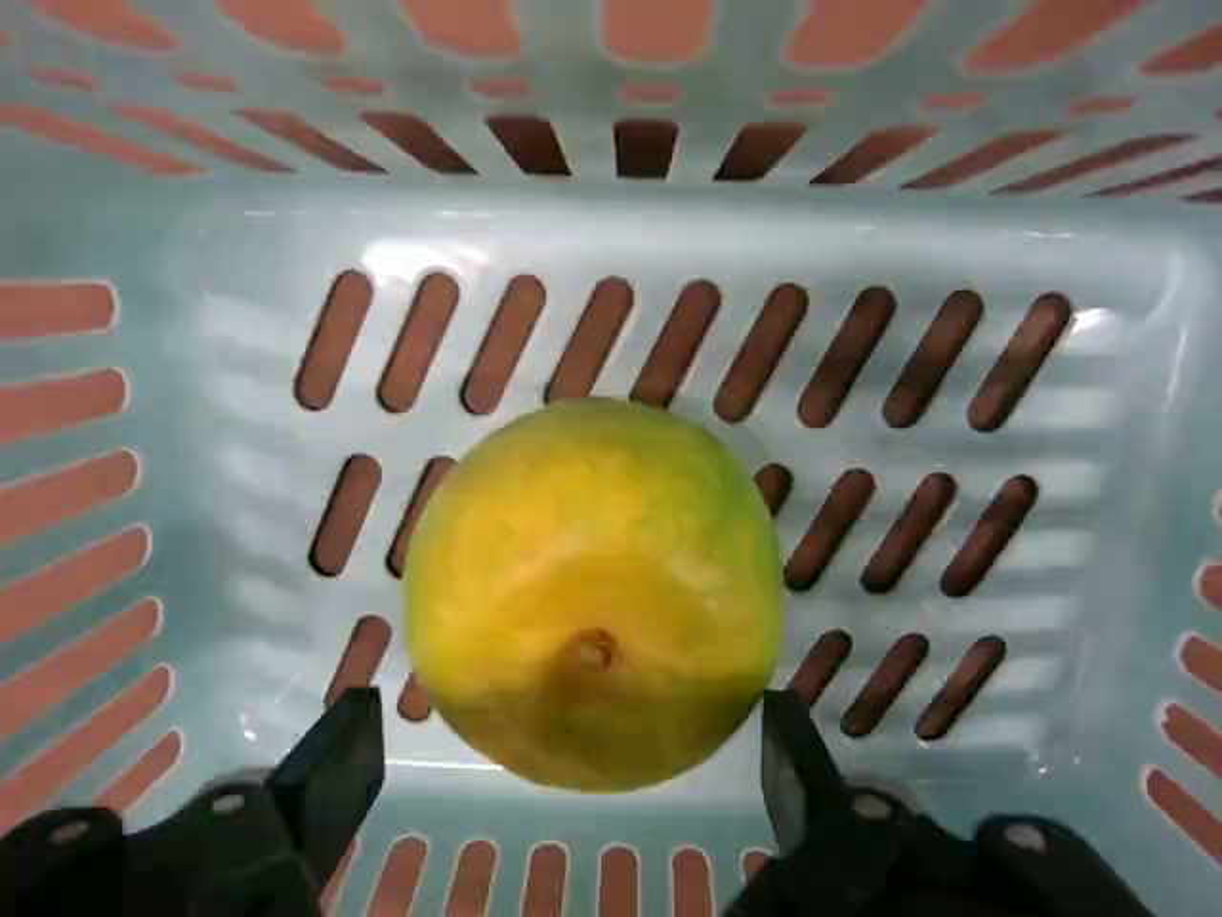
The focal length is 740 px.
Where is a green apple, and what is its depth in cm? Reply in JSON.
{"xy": [592, 593], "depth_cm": 12.8}
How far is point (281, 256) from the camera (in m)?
0.18
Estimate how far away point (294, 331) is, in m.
0.19
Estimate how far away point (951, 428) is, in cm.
19.2
